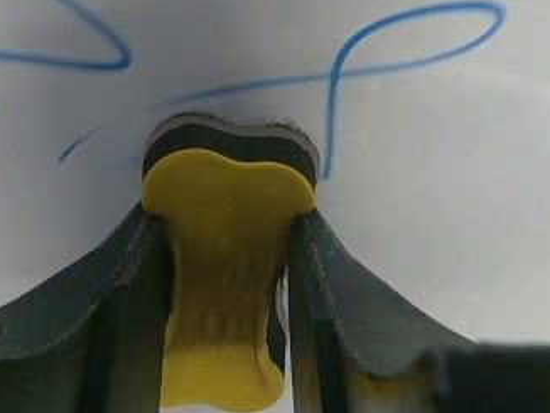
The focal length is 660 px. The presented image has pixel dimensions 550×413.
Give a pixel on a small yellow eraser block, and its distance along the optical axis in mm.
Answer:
(221, 307), 139 mm

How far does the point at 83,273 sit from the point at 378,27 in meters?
0.07

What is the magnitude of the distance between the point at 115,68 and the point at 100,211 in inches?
1.38

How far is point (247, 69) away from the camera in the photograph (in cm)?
12.9

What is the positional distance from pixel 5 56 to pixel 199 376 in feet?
0.26

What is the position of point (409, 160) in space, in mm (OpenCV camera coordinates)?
(28, -10, 141)

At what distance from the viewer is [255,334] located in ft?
0.47

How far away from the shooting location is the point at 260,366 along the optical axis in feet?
0.48

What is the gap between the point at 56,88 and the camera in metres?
0.13

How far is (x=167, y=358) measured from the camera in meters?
0.14

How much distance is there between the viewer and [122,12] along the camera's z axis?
12.0cm

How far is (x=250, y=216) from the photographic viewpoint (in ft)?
0.42

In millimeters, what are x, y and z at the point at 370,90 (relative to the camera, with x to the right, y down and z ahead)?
(19, -23, 132)

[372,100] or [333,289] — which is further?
[372,100]

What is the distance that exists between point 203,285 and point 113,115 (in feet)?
0.13

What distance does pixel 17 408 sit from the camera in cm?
5.0

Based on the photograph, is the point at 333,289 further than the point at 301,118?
No
